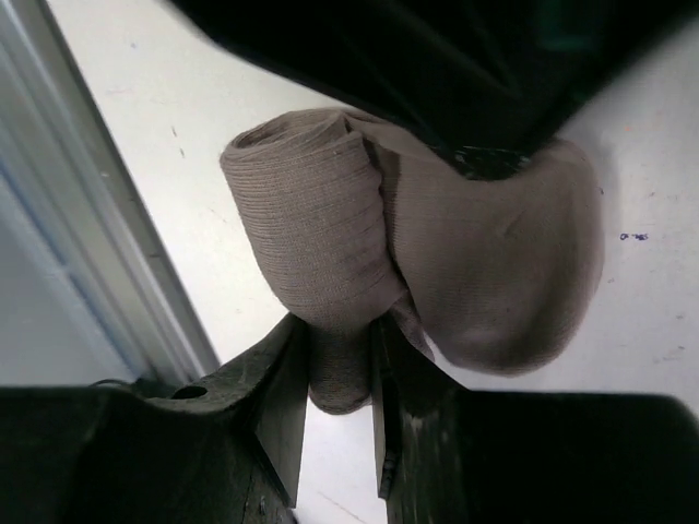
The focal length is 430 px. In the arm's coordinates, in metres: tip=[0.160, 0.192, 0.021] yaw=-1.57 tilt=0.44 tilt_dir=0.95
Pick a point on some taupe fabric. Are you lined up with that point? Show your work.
Taupe fabric: at (365, 228)
Going straight down, the gripper lands at: (359, 286)
Offset right in the picture ~ 0.011 m
Offset up in the picture ~ 0.040 m
Picture right, in the arm's axes = (cos(yaw), sin(yaw)) = (cos(-1.57), sin(-1.57)) = (0.001, -1.000)
Picture up, in the arm's axes = (-sin(yaw), cos(yaw)) = (1.000, 0.001)
Move = offset right * picture right + offset up * picture up = 0.011 * (0.001, -1.000) + 0.040 * (1.000, 0.001) = (0.040, -0.011) m
Target = tip + move = (0.160, 0.192) + (0.040, -0.011) = (0.200, 0.181) m
Distance to move = sqrt(0.040**2 + (-0.011)**2) = 0.041 m
Lined up (within 0.02 m)? 0.041 >= 0.02, so no
